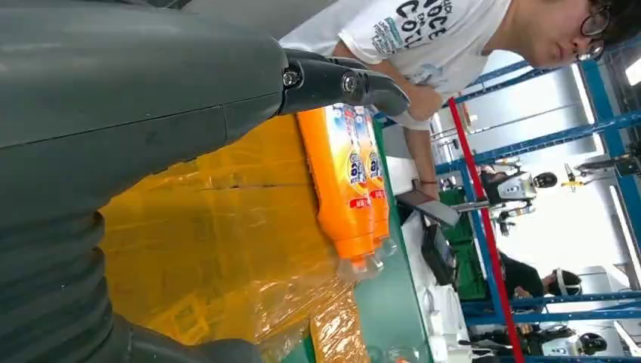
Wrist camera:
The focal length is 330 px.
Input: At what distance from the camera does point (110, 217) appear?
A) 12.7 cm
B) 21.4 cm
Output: B
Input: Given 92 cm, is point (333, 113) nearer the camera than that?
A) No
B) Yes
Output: B
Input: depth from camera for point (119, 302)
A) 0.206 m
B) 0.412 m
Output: A
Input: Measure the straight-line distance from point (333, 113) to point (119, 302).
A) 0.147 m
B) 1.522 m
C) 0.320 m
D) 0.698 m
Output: C
